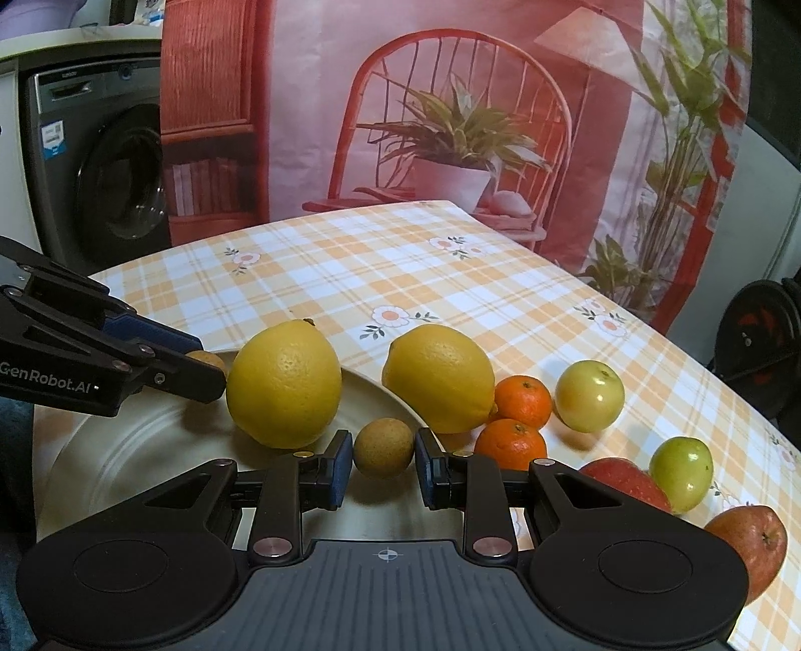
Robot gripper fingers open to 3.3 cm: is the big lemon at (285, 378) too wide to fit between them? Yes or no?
Yes.
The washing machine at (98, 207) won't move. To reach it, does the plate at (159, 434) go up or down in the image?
up
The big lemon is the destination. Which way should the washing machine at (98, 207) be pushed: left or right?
right
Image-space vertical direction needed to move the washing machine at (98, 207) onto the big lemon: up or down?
down
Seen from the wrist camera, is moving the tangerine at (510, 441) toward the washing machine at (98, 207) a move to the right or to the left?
left
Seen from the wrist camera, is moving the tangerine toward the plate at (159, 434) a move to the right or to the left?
left
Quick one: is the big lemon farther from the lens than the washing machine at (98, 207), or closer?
closer
